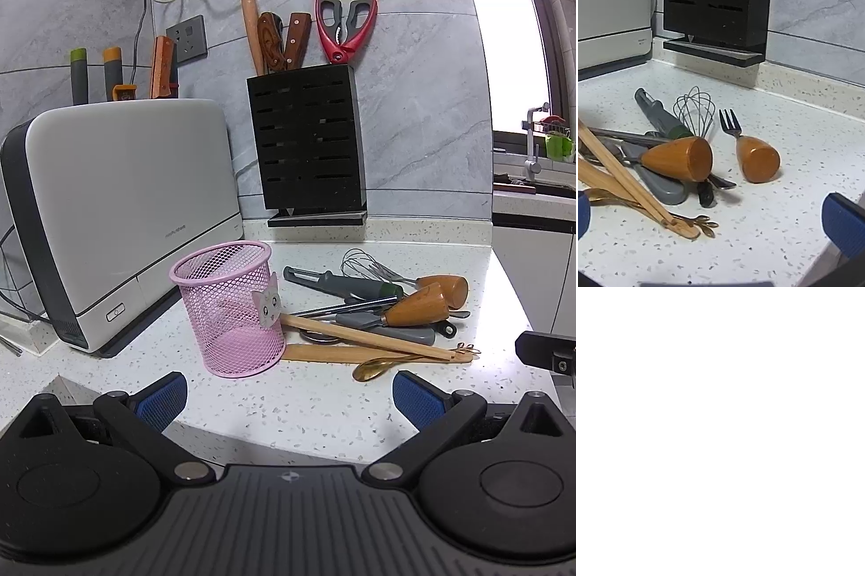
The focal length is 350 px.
[request] Can you tell if the spot at (787,67) is more than 0.97 m away from the camera? Return a boolean.
[reply] False
[request] Can you tell if the spot at (688,177) is more than 0.4 m away from the camera? Return a boolean.
[reply] False
[request] Can you tell if the spot at (635,279) is more than 0.3 m away from the camera? Return a boolean.
[reply] False
[request] Can you tell if the spot at (721,78) is more than 0.8 m away from the camera? Return a boolean.
[reply] False
[request] Can you tell if the spot at (630,260) is more than 0.09 m away from the camera? Return a boolean.
[reply] True
